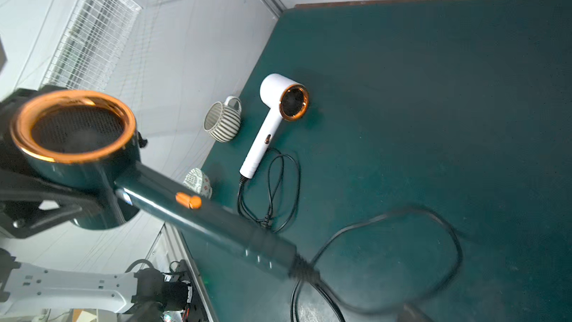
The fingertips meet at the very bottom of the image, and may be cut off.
Question: In 3D, how far are the fingertips from the green hair dryer at x=206, y=216? Give it in cm. Return JSON.
Answer: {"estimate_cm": 11.4}

